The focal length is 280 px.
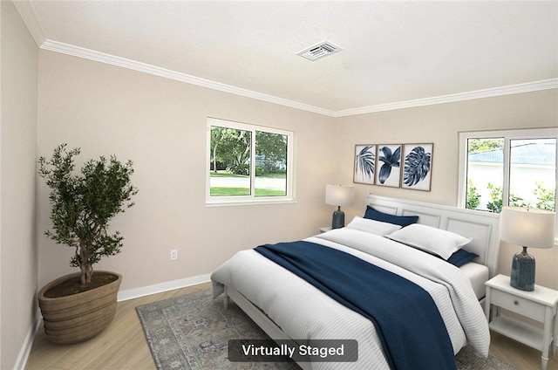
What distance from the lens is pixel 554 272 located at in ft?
8.74

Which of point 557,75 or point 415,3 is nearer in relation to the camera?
point 415,3

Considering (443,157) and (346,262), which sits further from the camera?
(443,157)

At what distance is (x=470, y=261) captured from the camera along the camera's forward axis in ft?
9.57

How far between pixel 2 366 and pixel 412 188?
13.9 feet

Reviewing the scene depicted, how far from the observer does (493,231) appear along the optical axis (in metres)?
2.89

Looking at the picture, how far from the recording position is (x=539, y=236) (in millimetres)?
2270

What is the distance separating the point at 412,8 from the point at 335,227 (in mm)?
3029

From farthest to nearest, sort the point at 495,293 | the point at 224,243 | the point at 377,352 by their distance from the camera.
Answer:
the point at 224,243
the point at 495,293
the point at 377,352

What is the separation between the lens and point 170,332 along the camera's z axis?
2.39m

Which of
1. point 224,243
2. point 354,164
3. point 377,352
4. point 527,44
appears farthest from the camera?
point 354,164

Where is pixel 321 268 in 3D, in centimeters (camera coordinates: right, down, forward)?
(36, 70, 234)

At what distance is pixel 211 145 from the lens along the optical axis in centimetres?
355

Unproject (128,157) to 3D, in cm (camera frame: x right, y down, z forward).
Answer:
(-156, -28, 287)

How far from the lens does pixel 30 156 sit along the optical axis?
2.20 m

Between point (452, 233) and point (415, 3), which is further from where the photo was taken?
point (452, 233)

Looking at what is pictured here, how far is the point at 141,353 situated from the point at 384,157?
3.70m

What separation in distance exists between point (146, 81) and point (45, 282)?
2.15m

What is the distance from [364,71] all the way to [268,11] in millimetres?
1346

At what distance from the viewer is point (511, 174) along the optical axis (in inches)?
120

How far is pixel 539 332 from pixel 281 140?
350cm

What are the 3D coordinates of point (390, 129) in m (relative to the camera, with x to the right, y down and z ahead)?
(1.62, -0.81, 4.04)

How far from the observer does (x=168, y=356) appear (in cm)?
211
